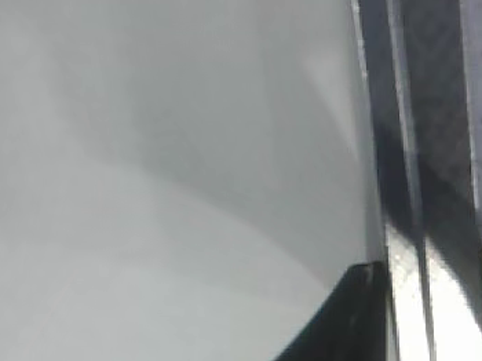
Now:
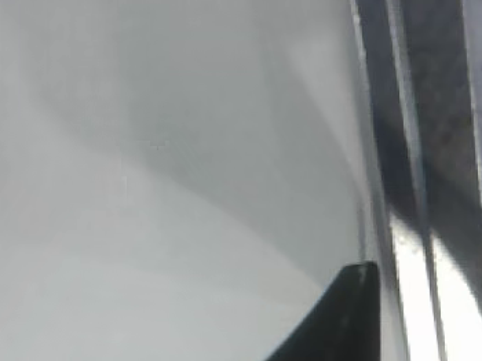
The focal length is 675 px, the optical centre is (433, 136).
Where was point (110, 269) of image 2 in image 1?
[111, 309]
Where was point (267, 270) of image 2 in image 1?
[266, 311]
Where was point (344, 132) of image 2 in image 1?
[346, 178]
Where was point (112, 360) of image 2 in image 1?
out of view
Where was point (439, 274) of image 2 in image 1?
[435, 317]
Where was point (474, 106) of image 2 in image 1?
[471, 154]
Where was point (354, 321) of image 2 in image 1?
on the gripper
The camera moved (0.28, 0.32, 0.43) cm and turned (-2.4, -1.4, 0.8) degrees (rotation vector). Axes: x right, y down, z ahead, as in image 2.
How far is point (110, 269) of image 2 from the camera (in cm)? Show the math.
Same point in image 1: (111, 309)
Lens distortion: small
With the camera's turn undone = (111, 309) rotated by (2.4, 1.4, -0.8) degrees = (136, 282)
Parallax in x = 136 - 110 = 26 px
Pixels from centre = 136 - 433 = -297 px
Depth = (focal length × move right - pixels from centre × move ahead) / parallax = (675 × 0.28 - (-297) × 0.43) / 26 = (189 - (-127.71)) / 26 = 316.71 / 26 = 12.2 cm
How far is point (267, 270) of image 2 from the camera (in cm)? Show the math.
Same point in image 1: (266, 311)
Lens distortion: small
With the camera's turn undone = (266, 311) rotated by (2.4, 1.4, -0.8) degrees = (287, 282)
Parallax in x = 287 - 267 = 20 px
Pixels from centre = 287 - 433 = -146 px
Depth = (focal length × move right - pixels from centre × move ahead) / parallax = (675 × 0.28 - (-146) × 0.43) / 20 = (189 - (-62.78)) / 20 = 251.78 / 20 = 12.6 cm
